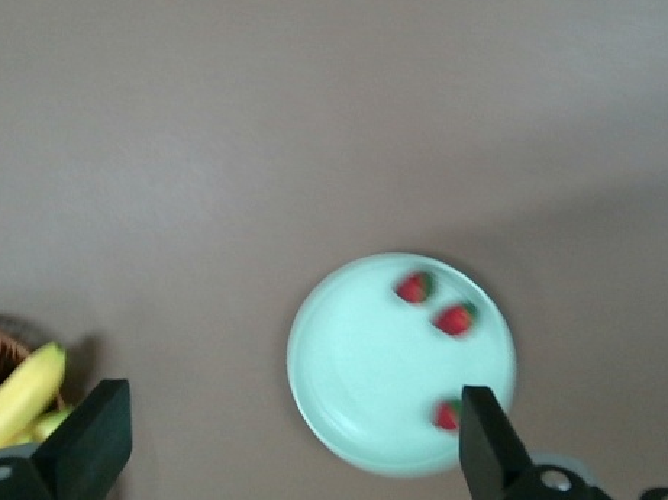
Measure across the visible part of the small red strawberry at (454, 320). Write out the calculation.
True size ≈ 3.5 cm
Edge pixels: (444, 331), (472, 303)
Size in the image = √((472 − 444)² + (331 − 303)²) = 40 px
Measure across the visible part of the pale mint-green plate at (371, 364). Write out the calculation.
True size ≈ 20.1 cm
Edge pixels: (324, 442), (473, 281)
Size in the image = √((473 − 324)² + (442 − 281)²) = 219 px
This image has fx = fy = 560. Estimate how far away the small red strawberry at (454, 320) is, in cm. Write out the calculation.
Distance from the camera = focal length × true size ÷ size in the image = 560 × 3.5 ÷ 40 = 49.0 cm
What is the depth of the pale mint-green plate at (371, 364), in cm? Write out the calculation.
Distance from the camera = focal length × true size ÷ size in the image = 560 × 20.1 ÷ 219 = 51.4 cm
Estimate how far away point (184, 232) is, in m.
0.527
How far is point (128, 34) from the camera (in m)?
0.517
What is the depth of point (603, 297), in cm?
51.5
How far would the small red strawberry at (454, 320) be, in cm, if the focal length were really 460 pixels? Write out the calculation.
Distance from the camera = focal length × true size ÷ size in the image = 460 × 3.5 ÷ 40 = 40.2 cm
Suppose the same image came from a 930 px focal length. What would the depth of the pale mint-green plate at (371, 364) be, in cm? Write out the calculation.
Distance from the camera = focal length × true size ÷ size in the image = 930 × 20.1 ÷ 219 = 85.4 cm
